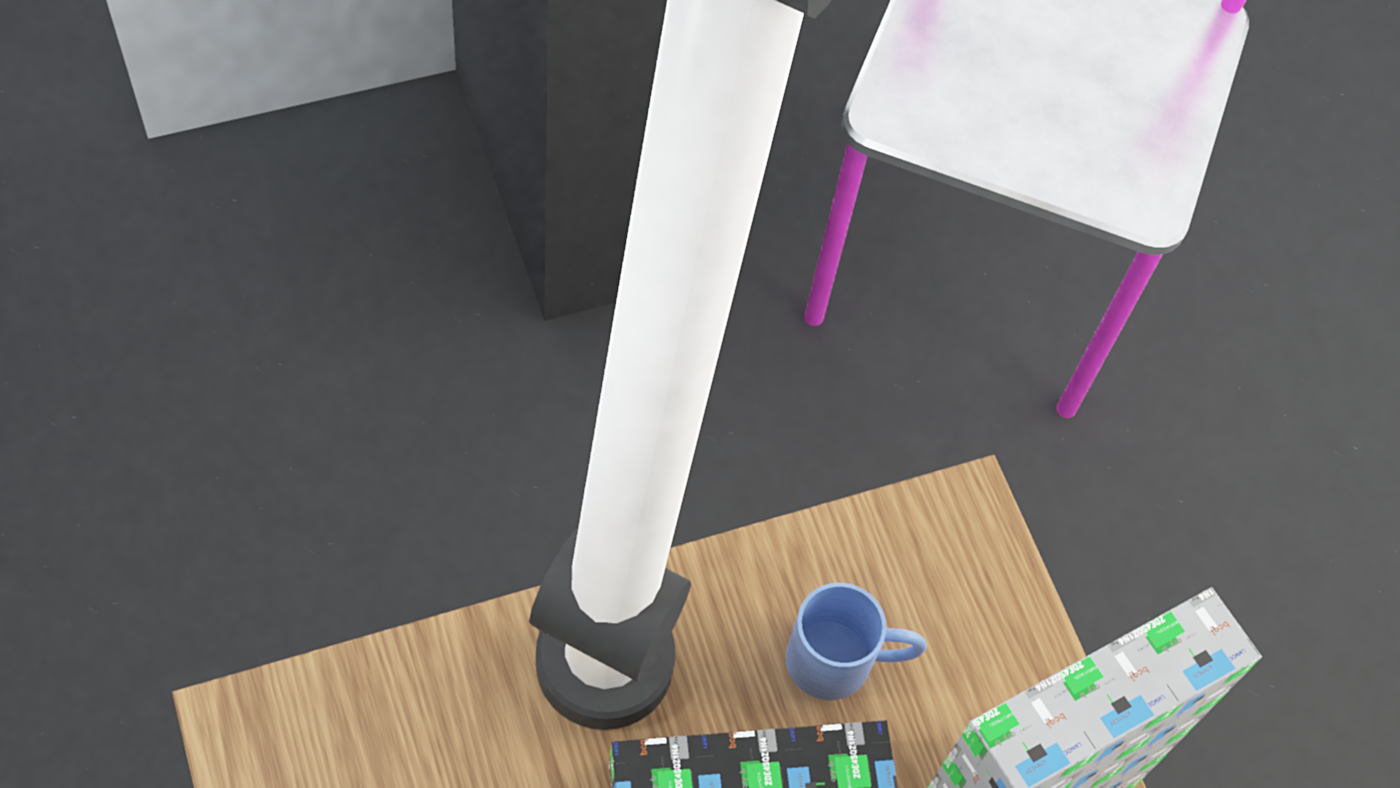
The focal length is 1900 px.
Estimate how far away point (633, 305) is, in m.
1.055
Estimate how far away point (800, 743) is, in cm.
142.3
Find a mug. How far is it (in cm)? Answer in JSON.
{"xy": [842, 638], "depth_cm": 151.9}
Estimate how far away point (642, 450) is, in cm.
115.6
